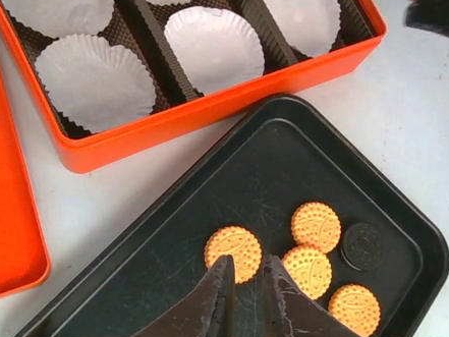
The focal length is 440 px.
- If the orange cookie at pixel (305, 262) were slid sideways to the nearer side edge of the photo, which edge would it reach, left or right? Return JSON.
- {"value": "right"}
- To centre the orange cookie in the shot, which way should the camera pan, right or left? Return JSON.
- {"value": "right"}
